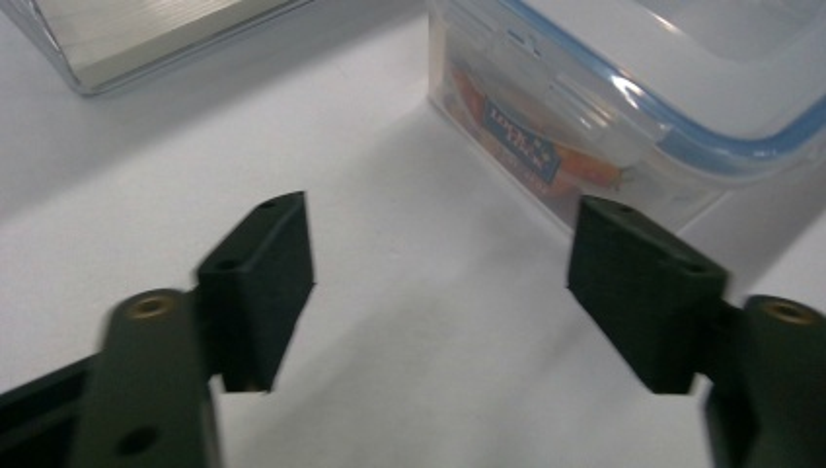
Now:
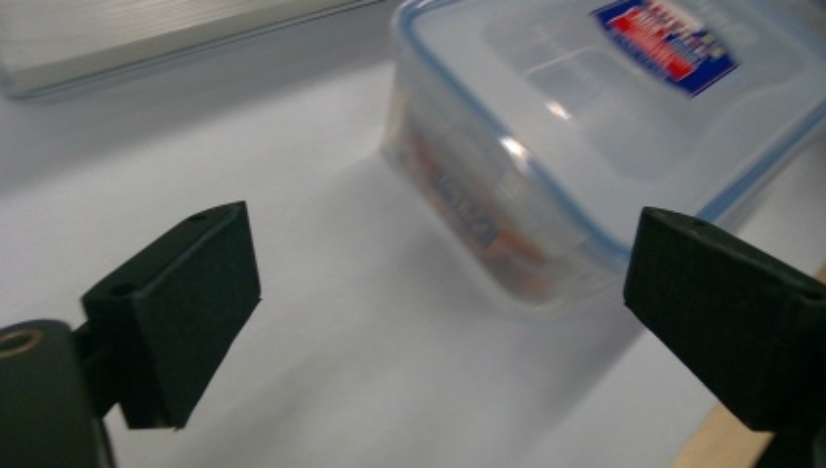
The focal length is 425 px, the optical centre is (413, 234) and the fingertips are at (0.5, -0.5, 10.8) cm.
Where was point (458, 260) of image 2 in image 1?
[520, 204]
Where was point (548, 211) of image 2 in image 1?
[616, 108]
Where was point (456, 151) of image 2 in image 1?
[502, 70]
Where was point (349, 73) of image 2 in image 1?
[387, 30]
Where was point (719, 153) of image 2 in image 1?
out of view
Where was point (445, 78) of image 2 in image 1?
out of view
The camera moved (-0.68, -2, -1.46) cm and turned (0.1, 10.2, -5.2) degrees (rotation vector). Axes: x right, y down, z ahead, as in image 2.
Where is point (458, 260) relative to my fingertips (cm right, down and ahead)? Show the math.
Match in image 1: (520, 204)
Lens distortion: small
With the camera's turn undone = (520, 204) rotated by (-0.1, -10.2, 5.2) degrees = (444, 212)
Parallax in y = 212 - 260 = -48 px
Pixels from centre = 212 - 234 = -22 px
Depth = (focal length * move down - pixels from centre * move ahead) / parallax = (425 * (-2) - (-22) * (-1.46)) / (-48) = (-850 - 32.12) / (-48) = -882.12 / (-48) = 18.4 cm
Right of the camera = (x - centre x) * depth / focal length = (458 - 413) * 18.4 / 425 = 1.9 cm
Down from the camera = (y - centre y) * depth / focal length = (260 - 234) * 18.4 / 425 = 1.1 cm
From the fingertips = (right, down, depth) - fingertips = (1.9, 1.1, 18.4) - (0.5, -0.5, 10.8) = (1.4, 1.6, 7.6) cm
Between the fingers? no
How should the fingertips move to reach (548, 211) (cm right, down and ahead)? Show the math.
Match in image 1: (616, 108)
Lens distortion: small
With the camera's turn undone = (616, 108) rotated by (-0.1, -10.2, 5.2) degrees = (539, 131)
Parallax in y = 131 - 211 = -80 px
Pixels from centre = 131 - 234 = -103 px
Depth = (focal length * move down - pixels from centre * move ahead) / parallax = (425 * (-2) - (-103) * (-1.46)) / (-80) = (-850 - 150.38) / (-80) = -1000.38 / (-80) = 12.5 cm
Right of the camera = (x - centre x) * depth / focal length = (548 - 413) * 12.5 / 425 = 4.0 cm
Down from the camera = (y - centre y) * depth / focal length = (211 - 234) * 12.5 / 425 = -0.7 cm
From the fingertips = (right, down, depth) - fingertips = (4.0, -0.7, 12.5) - (0.5, -0.5, 10.8) = (3.5, -0.2, 1.7) cm
Between the fingers? no
